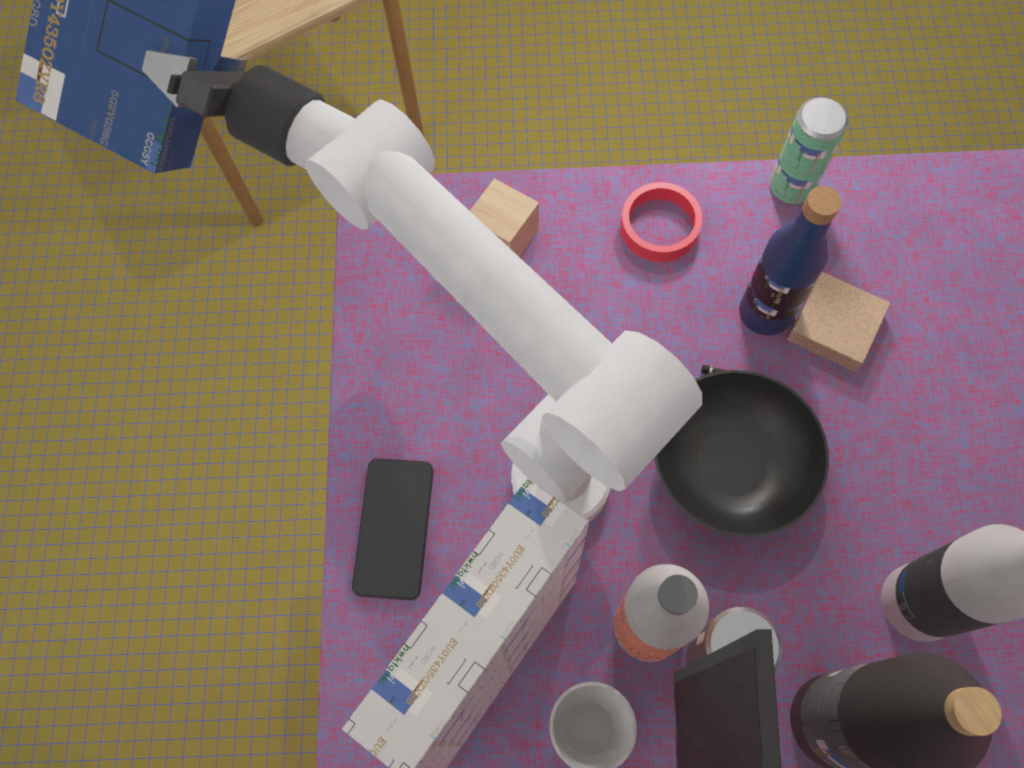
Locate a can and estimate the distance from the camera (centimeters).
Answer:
(808, 149), 100.6 centimeters

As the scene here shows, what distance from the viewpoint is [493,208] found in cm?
104.8

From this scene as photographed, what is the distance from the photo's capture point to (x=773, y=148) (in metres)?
1.973

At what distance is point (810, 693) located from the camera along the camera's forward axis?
0.860 m

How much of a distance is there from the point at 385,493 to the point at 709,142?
1.293 metres

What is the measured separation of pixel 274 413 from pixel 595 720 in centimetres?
106.4

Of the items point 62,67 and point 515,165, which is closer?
point 62,67

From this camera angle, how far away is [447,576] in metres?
0.964

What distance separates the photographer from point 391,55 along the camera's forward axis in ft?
6.833

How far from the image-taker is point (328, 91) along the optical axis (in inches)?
80.81

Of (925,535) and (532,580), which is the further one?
(925,535)

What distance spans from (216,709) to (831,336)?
1.191 meters

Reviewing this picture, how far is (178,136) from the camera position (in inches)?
35.43

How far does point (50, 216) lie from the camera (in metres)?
1.958

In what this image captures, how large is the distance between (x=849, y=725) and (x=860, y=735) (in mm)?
20

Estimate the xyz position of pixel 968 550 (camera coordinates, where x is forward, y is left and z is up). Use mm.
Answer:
(768, -370, -135)

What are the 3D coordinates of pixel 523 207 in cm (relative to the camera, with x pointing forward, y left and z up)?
(104.7, -1.3, 19.5)

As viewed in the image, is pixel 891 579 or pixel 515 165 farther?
pixel 515 165
